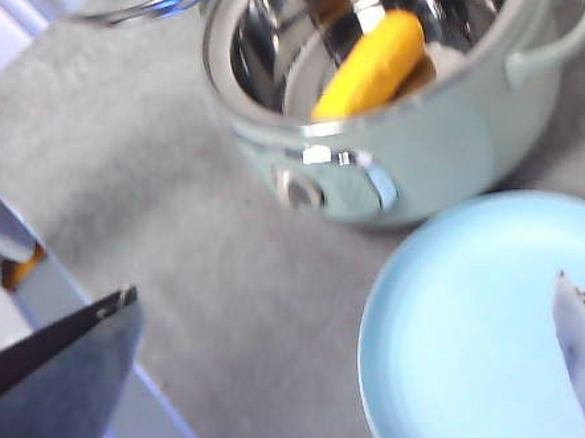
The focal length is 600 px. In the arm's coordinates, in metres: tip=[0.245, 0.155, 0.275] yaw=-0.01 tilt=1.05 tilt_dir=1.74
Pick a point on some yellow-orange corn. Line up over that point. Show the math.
Yellow-orange corn: at (369, 66)
Spot straight below the gripper: below the picture
Offset right in the picture ≈ -0.038 m
Offset up in the picture ≈ 0.268 m
Picture right, in the arm's axes = (cos(yaw), sin(yaw)) = (cos(-0.01), sin(-0.01)) = (1.000, -0.010)
Picture up, in the arm's axes = (-sin(yaw), cos(yaw)) = (0.010, 1.000)
Move = offset right × picture right + offset up × picture up = -0.038 × (1.000, -0.010) + 0.268 × (0.010, 1.000) = (-0.035, 0.268) m
Target = tip + move = (0.245, 0.155) + (-0.035, 0.268) = (0.210, 0.423) m
Length of the move = √((-0.035)² + 0.268²) = 0.270 m
Lined up to begin with (within 0.02 m)? 0.270 ≥ 0.02, so no
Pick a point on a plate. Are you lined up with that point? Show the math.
Plate: at (522, 335)
Spot straight below the gripper: below the picture
Offset right in the picture ≈ 0.034 m
Offset up in the picture ≈ 0.093 m
Picture right, in the arm's axes = (cos(yaw), sin(yaw)) = (cos(-0.01), sin(-0.01)) = (1.000, -0.010)
Picture up, in the arm's axes = (-sin(yaw), cos(yaw)) = (0.010, 1.000)
Move = offset right × picture right + offset up × picture up = 0.034 × (1.000, -0.010) + 0.093 × (0.010, 1.000) = (0.035, 0.093) m
Target = tip + move = (0.245, 0.155) + (0.035, 0.093) = (0.280, 0.248) m
Length of the move = √(0.035² + 0.093²) = 0.099 m
Lined up (within 0.02 m)? 0.099 ≥ 0.02, so no
